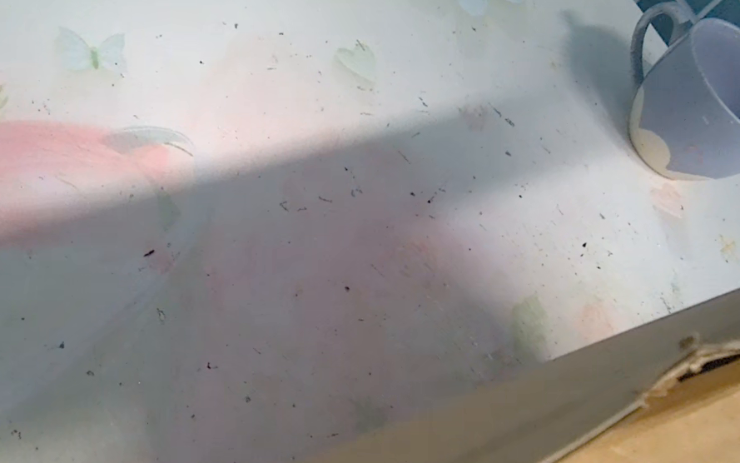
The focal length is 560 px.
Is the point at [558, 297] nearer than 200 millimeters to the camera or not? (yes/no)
No.
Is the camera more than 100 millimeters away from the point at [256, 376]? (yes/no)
Yes.
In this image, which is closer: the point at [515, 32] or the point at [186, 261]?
point at [186, 261]
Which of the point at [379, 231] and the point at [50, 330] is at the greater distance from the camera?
point at [379, 231]
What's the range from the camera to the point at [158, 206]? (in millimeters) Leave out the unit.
316
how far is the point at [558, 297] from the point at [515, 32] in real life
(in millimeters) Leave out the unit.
252
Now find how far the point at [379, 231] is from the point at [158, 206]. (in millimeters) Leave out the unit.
147
